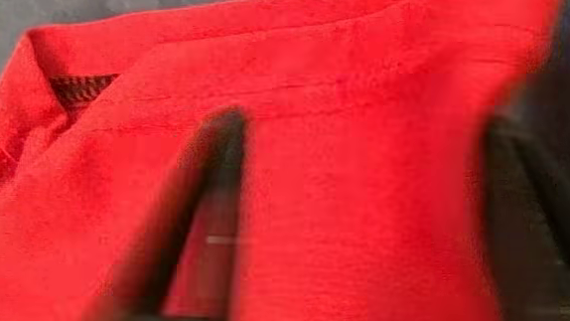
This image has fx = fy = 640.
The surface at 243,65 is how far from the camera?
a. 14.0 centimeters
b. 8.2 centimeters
a.

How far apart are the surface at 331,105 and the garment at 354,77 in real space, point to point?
0.8 centimeters.

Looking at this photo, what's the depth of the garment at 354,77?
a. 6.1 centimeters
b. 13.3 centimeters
b.

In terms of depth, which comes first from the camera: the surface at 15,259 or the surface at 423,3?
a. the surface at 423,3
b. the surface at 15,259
a.

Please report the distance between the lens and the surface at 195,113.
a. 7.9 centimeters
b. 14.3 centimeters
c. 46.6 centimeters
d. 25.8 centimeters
b.

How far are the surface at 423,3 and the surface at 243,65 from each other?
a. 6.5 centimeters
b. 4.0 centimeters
b.

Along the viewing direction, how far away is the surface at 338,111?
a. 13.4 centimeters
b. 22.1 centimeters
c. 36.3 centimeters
a.

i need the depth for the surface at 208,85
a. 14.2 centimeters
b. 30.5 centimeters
a.

